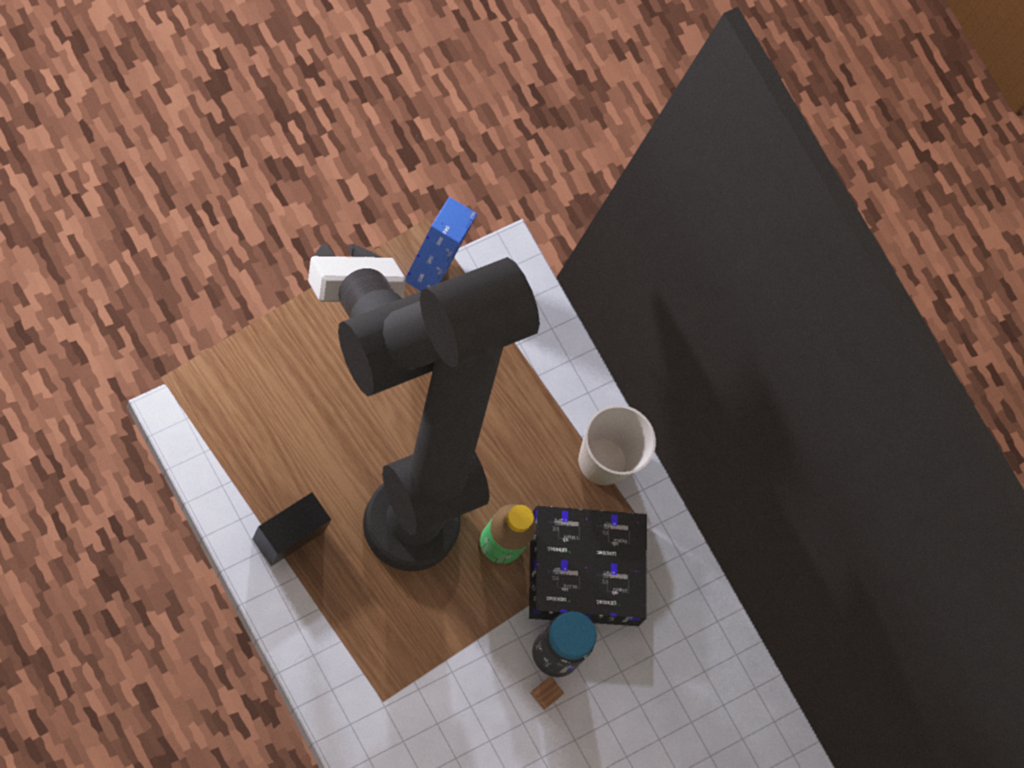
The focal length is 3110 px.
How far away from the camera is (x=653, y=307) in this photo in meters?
4.136

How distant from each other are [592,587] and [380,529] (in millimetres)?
266

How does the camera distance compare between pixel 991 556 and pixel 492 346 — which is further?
pixel 991 556

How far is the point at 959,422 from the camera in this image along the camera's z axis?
11.456ft

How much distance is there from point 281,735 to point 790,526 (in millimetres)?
828

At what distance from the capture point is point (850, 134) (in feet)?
15.971

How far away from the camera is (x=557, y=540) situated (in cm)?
377.3

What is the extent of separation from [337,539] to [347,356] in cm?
41.5

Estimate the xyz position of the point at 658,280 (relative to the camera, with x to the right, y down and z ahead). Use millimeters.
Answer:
(192, -136, 4082)

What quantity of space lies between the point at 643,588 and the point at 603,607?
5.7 cm

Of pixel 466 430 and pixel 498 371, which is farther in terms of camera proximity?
pixel 498 371

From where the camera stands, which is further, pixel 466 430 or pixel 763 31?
pixel 763 31

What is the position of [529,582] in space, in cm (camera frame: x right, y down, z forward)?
(2.1, 24.2, 378.9)

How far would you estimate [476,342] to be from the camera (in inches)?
126.13

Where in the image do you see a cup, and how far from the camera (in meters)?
[616, 444], 3.866 meters

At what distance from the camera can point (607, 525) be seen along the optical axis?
3793 millimetres

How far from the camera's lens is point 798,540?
403.8 cm

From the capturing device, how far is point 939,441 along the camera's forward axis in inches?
140.01
